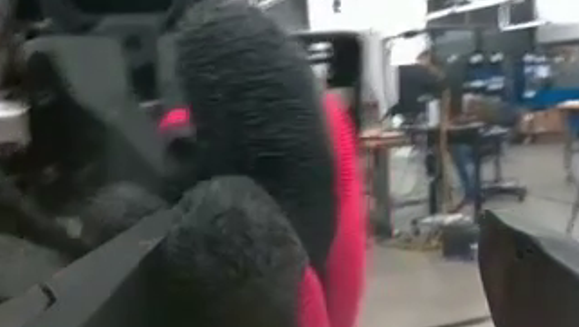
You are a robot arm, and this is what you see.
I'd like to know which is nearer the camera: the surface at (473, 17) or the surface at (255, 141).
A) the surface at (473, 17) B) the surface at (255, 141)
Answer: B)
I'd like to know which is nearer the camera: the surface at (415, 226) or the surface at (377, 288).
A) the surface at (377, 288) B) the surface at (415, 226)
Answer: A)
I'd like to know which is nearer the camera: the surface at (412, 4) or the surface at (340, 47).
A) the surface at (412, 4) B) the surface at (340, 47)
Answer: B)
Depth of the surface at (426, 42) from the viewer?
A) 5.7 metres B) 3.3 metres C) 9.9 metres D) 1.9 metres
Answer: A)
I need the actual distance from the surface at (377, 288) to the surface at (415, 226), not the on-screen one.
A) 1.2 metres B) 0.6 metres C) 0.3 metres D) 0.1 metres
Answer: A)
